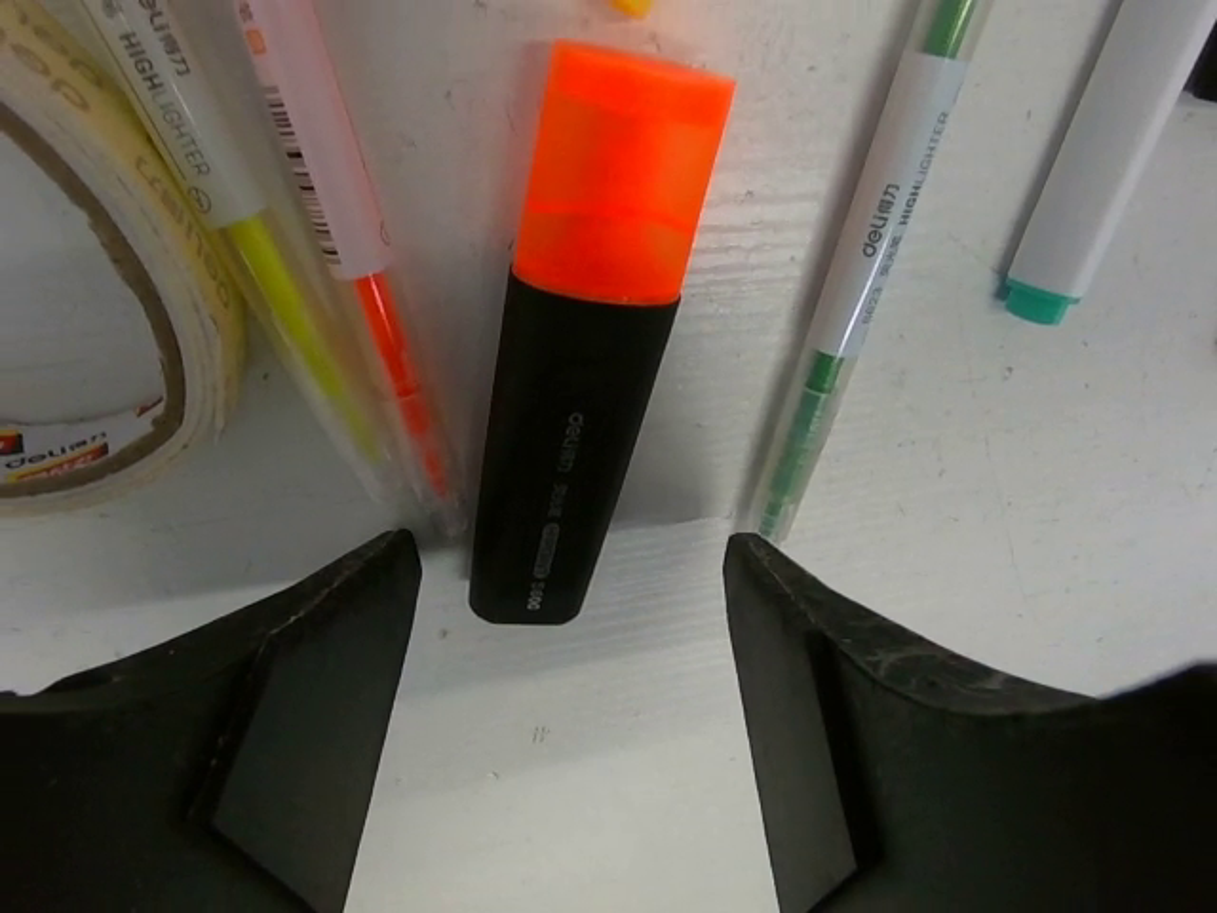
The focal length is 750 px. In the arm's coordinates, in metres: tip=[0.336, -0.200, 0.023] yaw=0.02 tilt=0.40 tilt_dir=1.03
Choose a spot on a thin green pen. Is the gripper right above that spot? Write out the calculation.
Thin green pen: at (927, 84)
Going straight down, the gripper lands at: (567, 547)
Error right in the picture ~ 0.058 m
Error up in the picture ~ 0.083 m
Picture right, in the arm's axes = (cos(yaw), sin(yaw)) = (cos(0.02), sin(0.02)) = (1.000, 0.020)
Picture up, in the arm's axes = (-sin(yaw), cos(yaw)) = (-0.020, 1.000)
Move = error right * picture right + error up * picture up = 0.058 * (1.000, 0.020) + 0.083 * (-0.020, 1.000) = (0.056, 0.084) m
Target = tip + move = (0.336, -0.200) + (0.056, 0.084) = (0.392, -0.116) m
Length of the move = sqrt(0.056**2 + 0.084**2) = 0.101 m
Lined up (within 0.02 m)? 0.101 >= 0.02, so no
